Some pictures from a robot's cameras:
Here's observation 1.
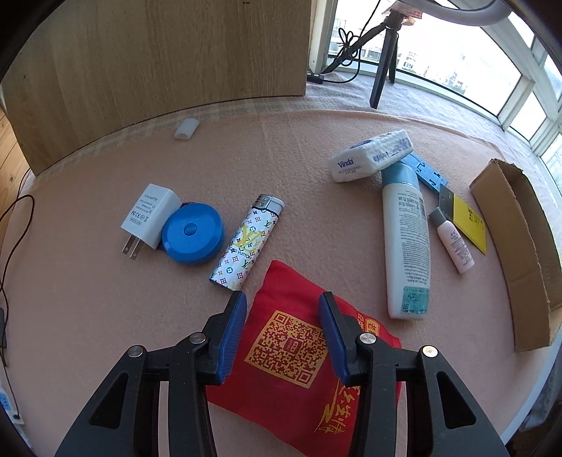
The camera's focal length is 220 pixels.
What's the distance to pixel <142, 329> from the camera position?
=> 13.0 centimeters
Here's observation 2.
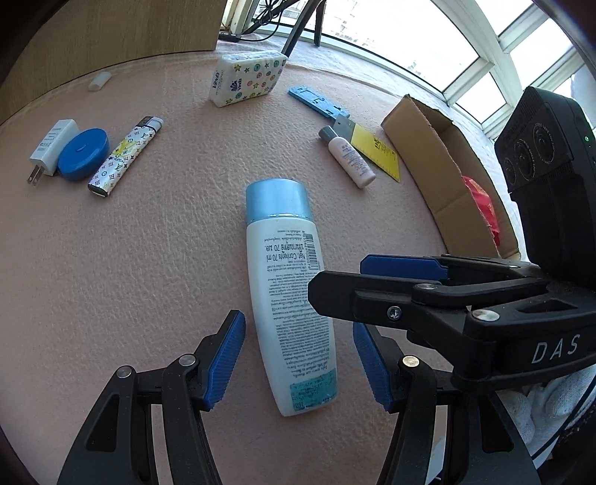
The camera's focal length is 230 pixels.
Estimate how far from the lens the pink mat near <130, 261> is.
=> 11.3 centimeters
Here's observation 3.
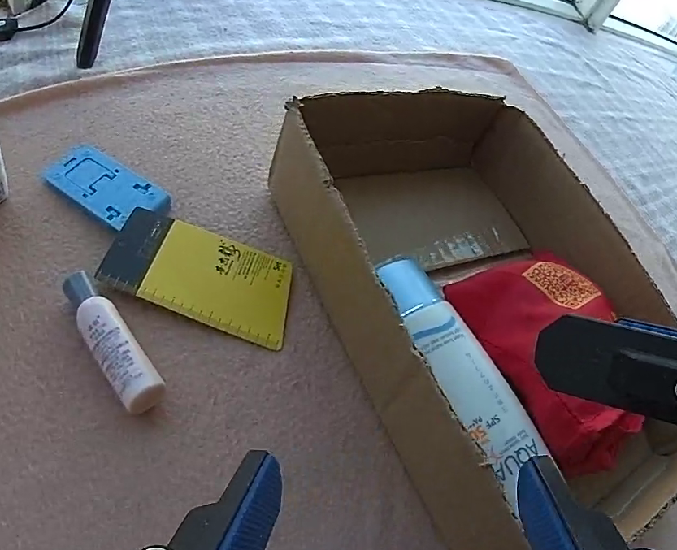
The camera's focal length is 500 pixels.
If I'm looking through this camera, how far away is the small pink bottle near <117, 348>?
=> 19.4 centimeters
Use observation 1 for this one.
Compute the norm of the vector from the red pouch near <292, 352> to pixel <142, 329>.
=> 11.8 centimeters
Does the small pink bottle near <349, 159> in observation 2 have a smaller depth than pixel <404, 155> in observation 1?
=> no
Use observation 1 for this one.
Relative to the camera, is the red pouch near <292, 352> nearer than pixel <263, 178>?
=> yes
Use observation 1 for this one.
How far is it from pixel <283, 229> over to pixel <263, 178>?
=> 5.5 centimeters
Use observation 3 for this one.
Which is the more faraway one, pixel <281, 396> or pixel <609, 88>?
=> pixel <609, 88>
